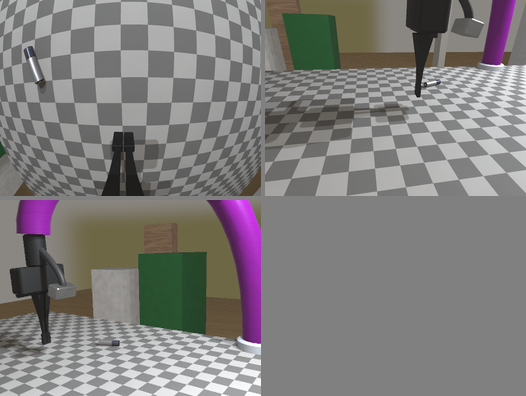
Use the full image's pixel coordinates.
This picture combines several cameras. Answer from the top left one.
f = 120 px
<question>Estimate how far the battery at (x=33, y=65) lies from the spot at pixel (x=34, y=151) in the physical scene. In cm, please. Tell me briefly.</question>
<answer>About 16.4 cm, straight-line.</answer>
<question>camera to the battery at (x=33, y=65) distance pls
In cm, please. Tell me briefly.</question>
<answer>Roughly 11.6 cm.</answer>
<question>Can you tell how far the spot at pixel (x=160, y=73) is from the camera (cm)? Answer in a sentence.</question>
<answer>The camera is 13.2 cm from the spot at pixel (x=160, y=73).</answer>
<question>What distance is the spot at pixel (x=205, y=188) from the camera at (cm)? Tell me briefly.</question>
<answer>20.0 cm, roughly.</answer>
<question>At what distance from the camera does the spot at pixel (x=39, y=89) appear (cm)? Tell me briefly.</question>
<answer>13.7 cm from the camera.</answer>
